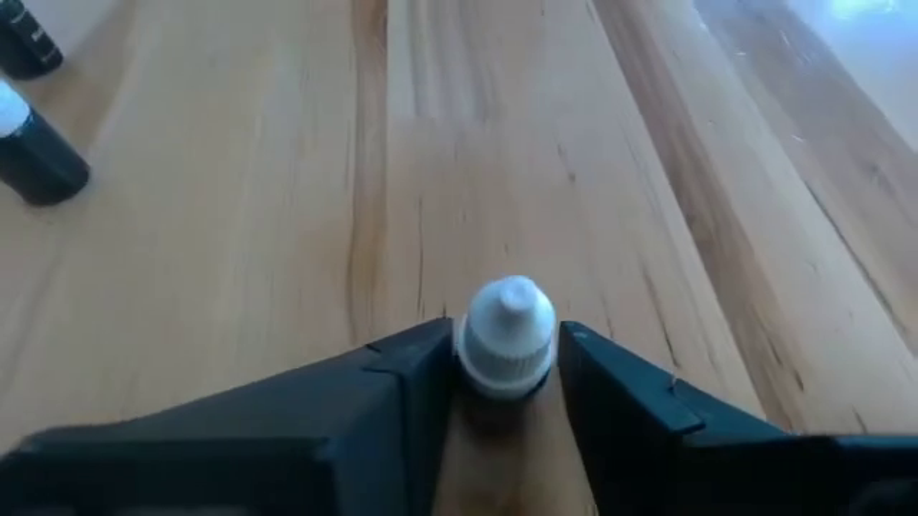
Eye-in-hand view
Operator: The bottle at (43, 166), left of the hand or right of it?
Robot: left
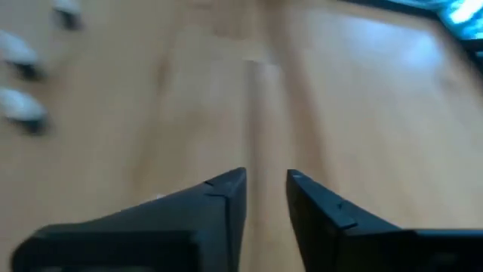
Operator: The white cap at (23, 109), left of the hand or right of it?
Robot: left
